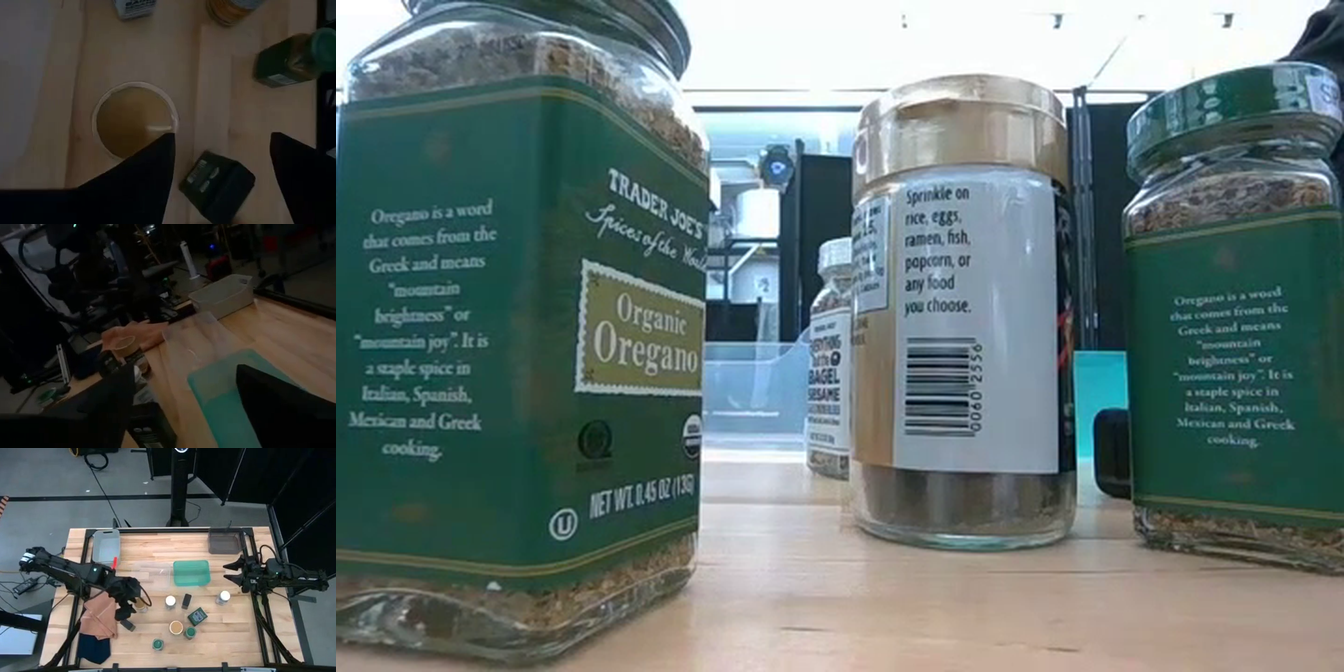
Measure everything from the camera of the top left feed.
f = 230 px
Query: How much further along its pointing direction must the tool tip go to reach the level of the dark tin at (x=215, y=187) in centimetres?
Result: approx. 8.2 centimetres
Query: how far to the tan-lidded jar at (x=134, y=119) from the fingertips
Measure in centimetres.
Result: approx. 8.5 centimetres
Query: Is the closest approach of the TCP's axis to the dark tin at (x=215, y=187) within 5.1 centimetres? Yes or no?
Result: no
